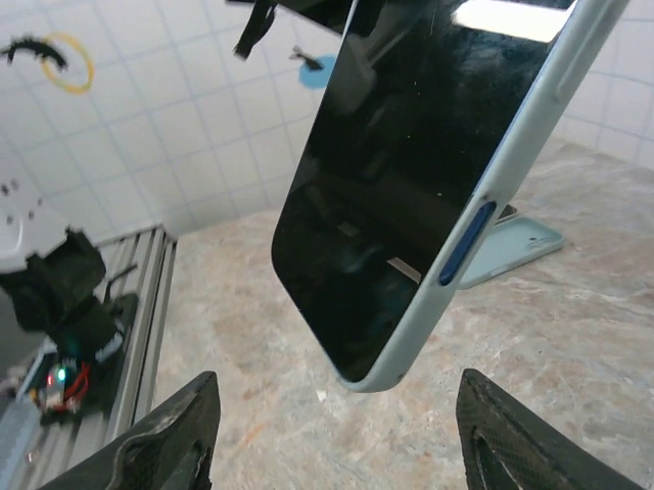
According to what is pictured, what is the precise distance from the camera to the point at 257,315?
475mm

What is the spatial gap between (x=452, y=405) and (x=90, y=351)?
0.384 meters

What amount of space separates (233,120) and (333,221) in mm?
635

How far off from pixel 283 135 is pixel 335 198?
0.642 meters

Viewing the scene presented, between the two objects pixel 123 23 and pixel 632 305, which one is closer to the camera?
pixel 632 305

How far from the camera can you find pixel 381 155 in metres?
0.101

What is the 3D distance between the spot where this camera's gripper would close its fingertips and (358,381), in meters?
0.007

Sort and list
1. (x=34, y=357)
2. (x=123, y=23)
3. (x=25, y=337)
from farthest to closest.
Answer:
(x=123, y=23), (x=25, y=337), (x=34, y=357)

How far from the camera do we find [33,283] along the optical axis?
0.379 m

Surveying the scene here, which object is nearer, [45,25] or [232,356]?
[232,356]

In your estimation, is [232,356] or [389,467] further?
[232,356]

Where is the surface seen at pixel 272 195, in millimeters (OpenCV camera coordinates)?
(-113, -97, 775)

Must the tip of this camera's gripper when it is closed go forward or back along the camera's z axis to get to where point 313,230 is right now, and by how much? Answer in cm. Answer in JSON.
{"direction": "forward", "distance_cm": 2.9}

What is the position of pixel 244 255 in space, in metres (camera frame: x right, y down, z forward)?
(-0.129, 0.015, 0.599)

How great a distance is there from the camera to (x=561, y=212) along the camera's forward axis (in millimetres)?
524

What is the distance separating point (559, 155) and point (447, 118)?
694 mm

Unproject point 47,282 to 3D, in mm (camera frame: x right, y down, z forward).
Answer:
(-274, 35, 382)

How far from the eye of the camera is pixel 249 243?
24.64 inches

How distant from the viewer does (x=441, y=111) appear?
0.087 meters

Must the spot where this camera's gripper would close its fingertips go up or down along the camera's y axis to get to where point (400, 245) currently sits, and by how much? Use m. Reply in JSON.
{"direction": "up", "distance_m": 0.035}

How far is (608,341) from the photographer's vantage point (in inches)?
13.63

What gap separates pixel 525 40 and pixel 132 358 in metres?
0.485

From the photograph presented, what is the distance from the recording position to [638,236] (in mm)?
454

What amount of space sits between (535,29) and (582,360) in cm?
34.6

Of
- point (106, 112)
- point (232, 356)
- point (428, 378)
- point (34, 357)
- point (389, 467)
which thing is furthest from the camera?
point (106, 112)

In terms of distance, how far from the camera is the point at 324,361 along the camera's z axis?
1.293ft

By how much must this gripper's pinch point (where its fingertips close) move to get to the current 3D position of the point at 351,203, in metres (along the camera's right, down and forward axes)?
(0.003, -0.046, 0.015)
